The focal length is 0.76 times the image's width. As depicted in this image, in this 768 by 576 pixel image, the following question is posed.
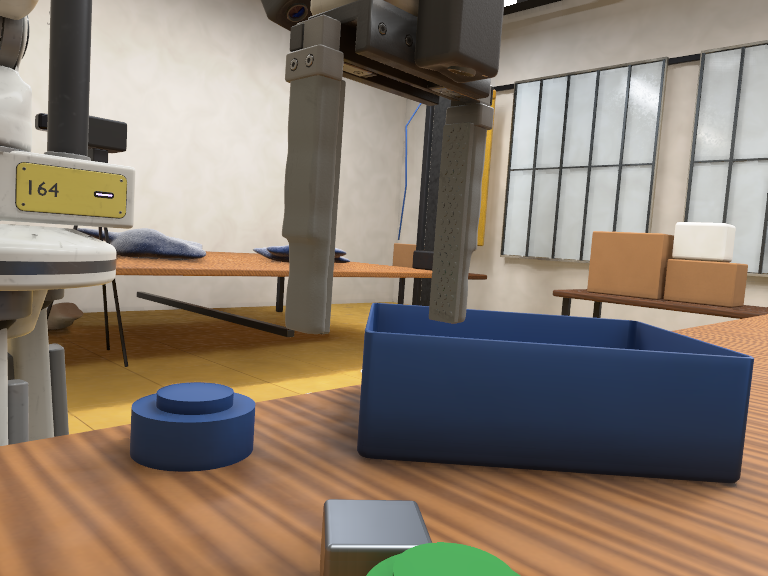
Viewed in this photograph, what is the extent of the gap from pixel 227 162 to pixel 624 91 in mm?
4824

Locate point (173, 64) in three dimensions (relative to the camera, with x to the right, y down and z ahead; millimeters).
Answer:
(-2383, -2530, 6633)

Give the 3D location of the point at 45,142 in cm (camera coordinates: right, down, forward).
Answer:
(-334.9, -144.0, 579.8)

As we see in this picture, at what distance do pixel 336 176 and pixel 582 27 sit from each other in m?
8.176

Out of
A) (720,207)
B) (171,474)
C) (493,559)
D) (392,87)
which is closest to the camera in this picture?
(493,559)

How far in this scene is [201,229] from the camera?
7.083 metres

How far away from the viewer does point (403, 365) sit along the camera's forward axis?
44.5 cm

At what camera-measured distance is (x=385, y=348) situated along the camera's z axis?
0.444 m

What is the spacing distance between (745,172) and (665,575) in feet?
22.458

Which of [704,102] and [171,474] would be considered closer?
[171,474]

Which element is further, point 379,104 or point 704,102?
point 379,104

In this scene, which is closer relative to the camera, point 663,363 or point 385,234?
point 663,363

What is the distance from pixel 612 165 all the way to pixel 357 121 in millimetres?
3702

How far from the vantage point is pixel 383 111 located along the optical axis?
905.0 cm

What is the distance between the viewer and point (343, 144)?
8543 mm

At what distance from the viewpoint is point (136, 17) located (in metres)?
6.294

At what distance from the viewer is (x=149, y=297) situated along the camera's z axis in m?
5.825

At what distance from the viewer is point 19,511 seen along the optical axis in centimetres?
33.6

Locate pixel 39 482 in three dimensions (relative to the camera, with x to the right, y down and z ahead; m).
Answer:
(-0.221, 0.124, 0.375)

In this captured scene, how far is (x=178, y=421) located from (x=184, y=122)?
23.101ft

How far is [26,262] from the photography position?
606 mm

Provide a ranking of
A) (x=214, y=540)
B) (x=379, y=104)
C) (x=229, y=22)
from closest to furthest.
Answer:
(x=214, y=540)
(x=229, y=22)
(x=379, y=104)

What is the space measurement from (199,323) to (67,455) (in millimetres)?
5843
